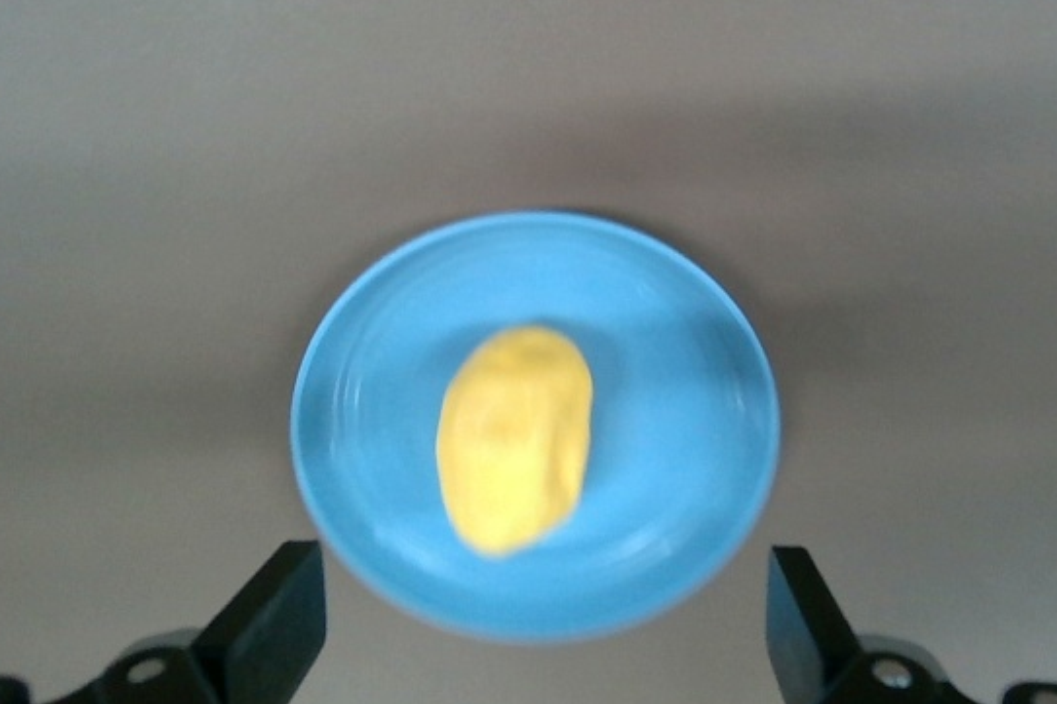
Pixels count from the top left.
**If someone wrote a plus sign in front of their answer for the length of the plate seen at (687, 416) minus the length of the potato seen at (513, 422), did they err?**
no

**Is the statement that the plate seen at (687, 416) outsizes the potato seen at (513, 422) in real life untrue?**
no

